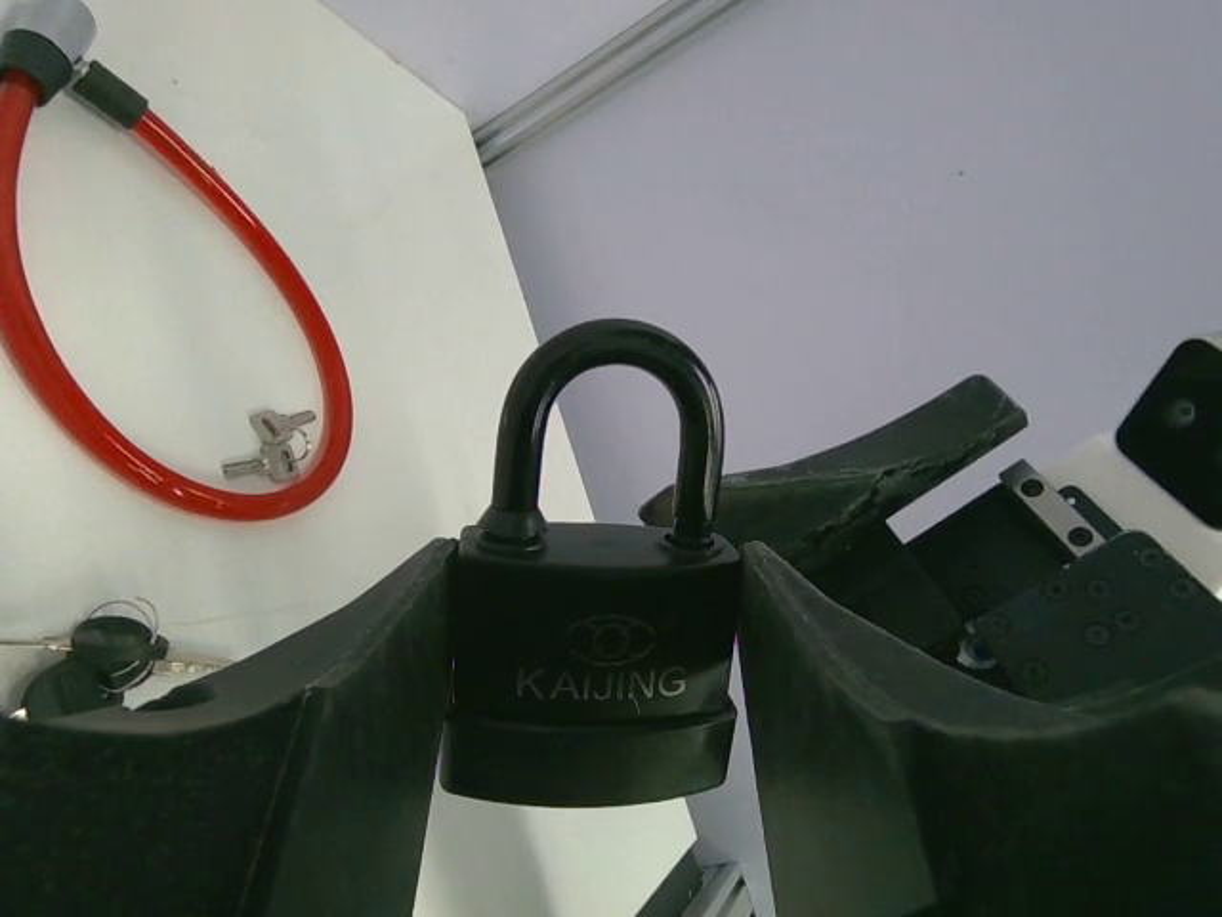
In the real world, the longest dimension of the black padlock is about eighty-eight millimetres.
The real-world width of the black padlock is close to fifty-one millimetres.
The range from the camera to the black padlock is one hundred thirty-two millimetres.
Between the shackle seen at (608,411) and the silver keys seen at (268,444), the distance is three hundred ninety-one millimetres.
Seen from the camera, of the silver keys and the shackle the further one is the shackle.
